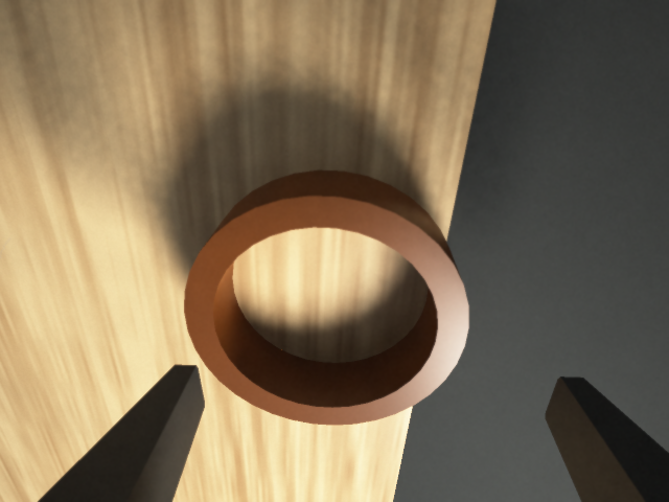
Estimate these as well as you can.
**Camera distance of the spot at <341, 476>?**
21.8 centimeters.

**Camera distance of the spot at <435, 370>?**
14.7 centimeters.

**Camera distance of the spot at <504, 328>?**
16.9 centimeters.

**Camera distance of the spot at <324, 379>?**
17.2 centimeters.

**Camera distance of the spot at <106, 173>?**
14.5 centimeters.

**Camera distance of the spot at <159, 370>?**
18.9 centimeters.

